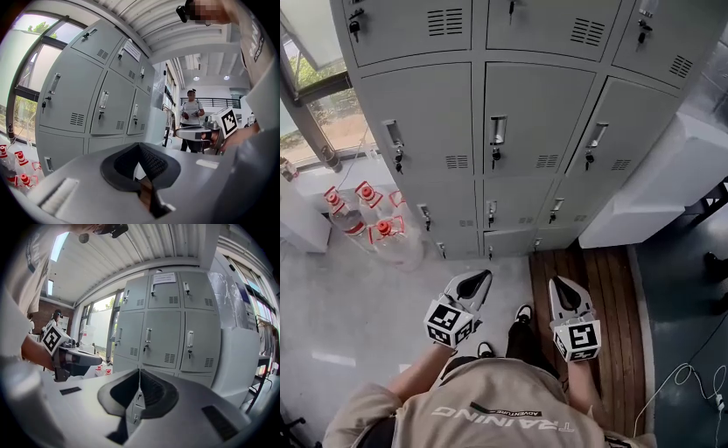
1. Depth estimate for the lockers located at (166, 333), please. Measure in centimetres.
45
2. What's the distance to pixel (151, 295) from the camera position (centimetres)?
54
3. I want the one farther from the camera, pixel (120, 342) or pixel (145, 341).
pixel (120, 342)
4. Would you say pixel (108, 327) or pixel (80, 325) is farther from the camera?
pixel (80, 325)
